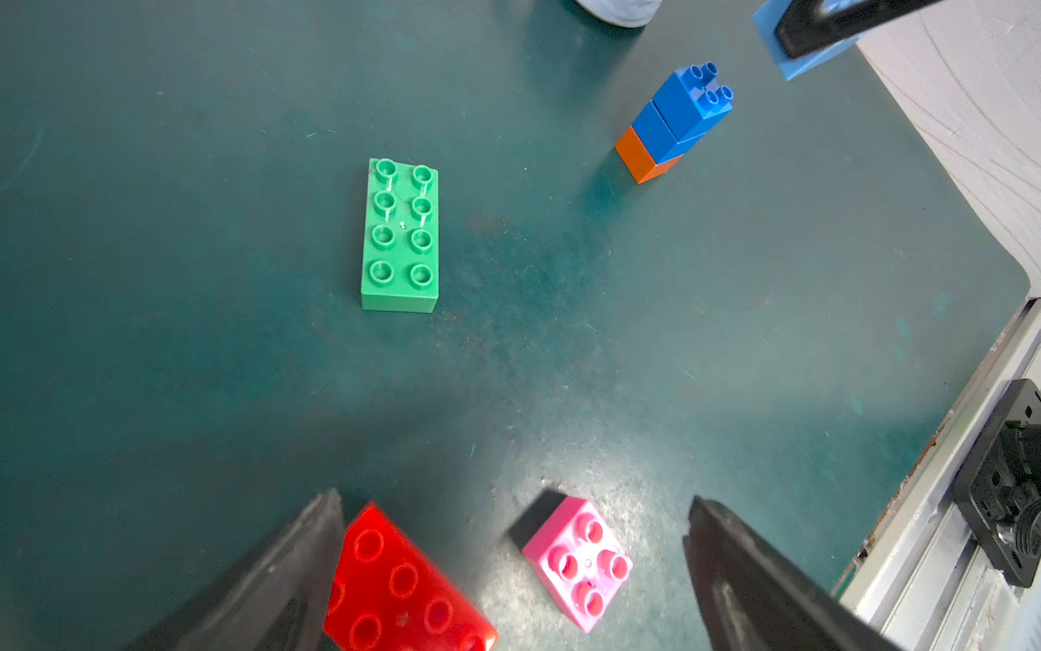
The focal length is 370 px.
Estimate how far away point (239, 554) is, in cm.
12.3
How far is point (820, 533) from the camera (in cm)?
21.0
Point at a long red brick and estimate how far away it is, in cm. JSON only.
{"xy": [394, 586], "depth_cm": 11.8}
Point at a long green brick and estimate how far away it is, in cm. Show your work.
Location: (399, 237)
Edge pixels: (398, 311), (408, 164)
Span in pixels = √((408 - 398)² + (311 - 164)²) = 147 px
Actual span ≈ 6.5 cm
Distance = focal length × actual span / span in pixels = 370 × 6.5 / 147 = 16.4 cm
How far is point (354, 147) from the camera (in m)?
0.183
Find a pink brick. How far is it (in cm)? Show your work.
Location: (578, 561)
Edge pixels: (546, 587), (615, 538)
Span in pixels = √((615 - 546)² + (587 - 538)²) = 85 px
Actual span ≈ 3.3 cm
Distance = focal length × actual span / span in pixels = 370 × 3.3 / 85 = 14.4 cm
